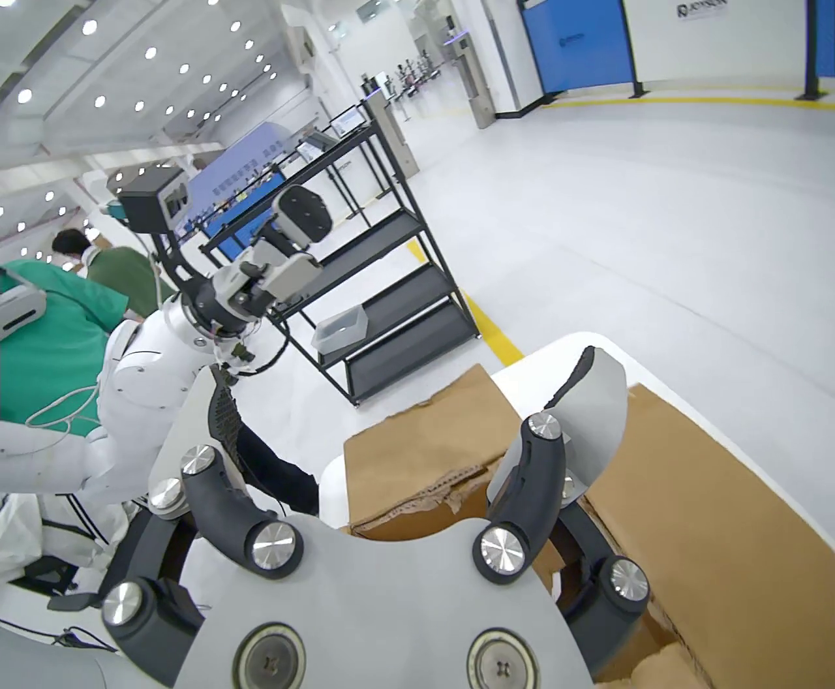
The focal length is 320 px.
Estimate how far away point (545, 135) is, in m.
3.042
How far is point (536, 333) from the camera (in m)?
1.463
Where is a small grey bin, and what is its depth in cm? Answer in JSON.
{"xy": [340, 326], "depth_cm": 164.9}
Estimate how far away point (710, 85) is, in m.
2.123
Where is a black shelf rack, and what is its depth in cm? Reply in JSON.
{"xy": [385, 294], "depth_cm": 169.9}
